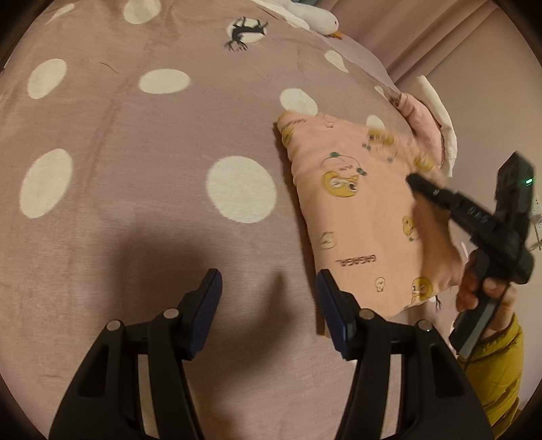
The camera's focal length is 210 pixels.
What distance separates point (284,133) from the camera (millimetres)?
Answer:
Looks like 211 mm.
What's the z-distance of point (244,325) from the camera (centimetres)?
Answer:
Point (244,325) sits about 12.9 cm away.
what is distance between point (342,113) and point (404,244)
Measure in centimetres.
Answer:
Roughly 26.6 cm in a straight line.
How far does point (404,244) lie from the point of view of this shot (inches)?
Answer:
Estimated at 6.7 in.
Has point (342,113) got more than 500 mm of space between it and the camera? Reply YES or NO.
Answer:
NO.
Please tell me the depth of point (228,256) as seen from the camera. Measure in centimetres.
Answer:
14.6 cm from the camera.
